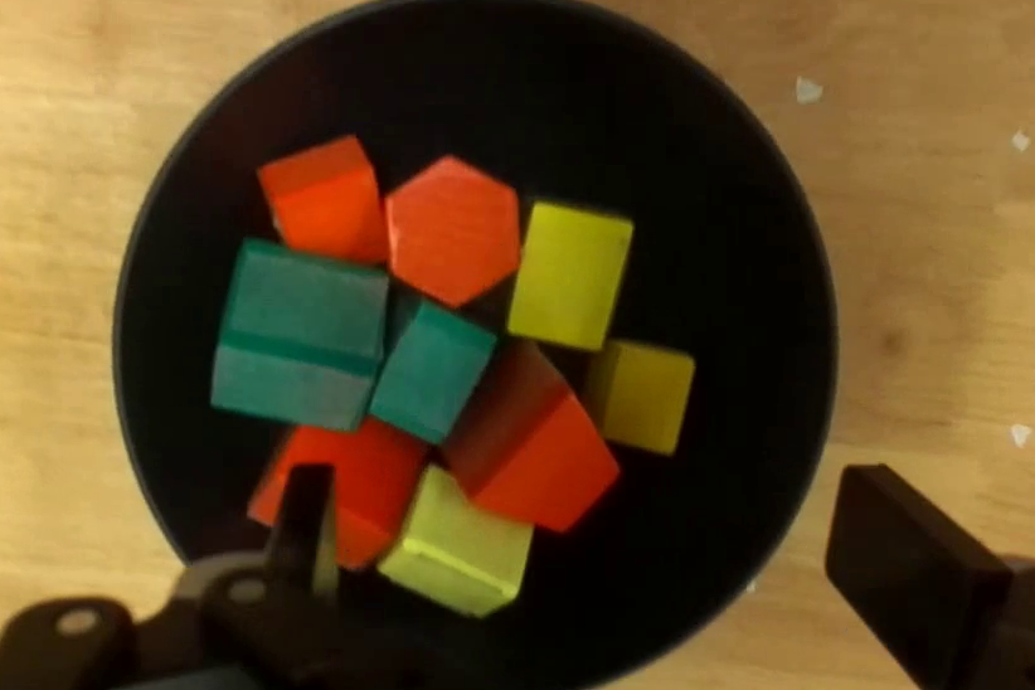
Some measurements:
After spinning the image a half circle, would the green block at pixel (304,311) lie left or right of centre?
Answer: Right.
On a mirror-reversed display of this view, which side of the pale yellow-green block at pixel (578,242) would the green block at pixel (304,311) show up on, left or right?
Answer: Right.
